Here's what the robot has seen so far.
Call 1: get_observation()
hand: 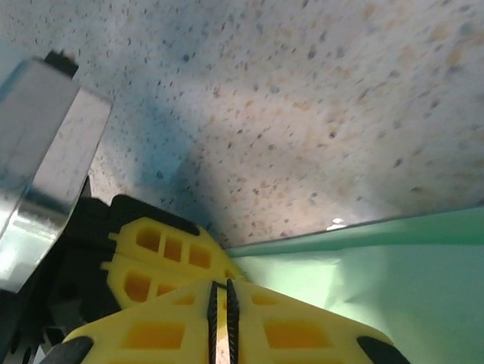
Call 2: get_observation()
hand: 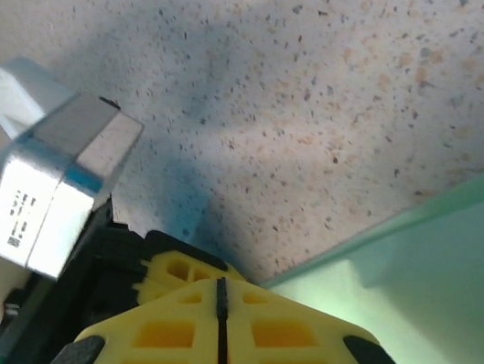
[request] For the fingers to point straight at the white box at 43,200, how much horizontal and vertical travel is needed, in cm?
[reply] 4.4 cm left / 2.6 cm up
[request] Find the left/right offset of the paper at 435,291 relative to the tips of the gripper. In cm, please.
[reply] 6.6 cm right
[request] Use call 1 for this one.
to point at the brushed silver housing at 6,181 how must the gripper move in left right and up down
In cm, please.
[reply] 4.0 cm left / 4.1 cm up
